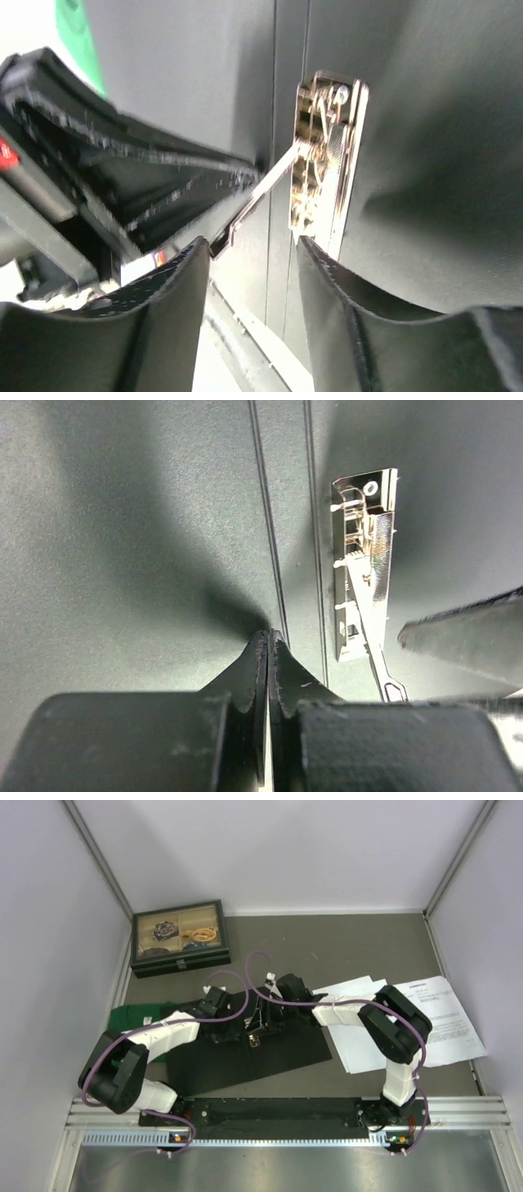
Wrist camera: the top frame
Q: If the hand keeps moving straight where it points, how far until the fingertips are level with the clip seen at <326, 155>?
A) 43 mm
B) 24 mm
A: B) 24 mm
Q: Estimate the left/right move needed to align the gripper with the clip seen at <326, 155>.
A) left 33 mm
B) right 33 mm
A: B) right 33 mm
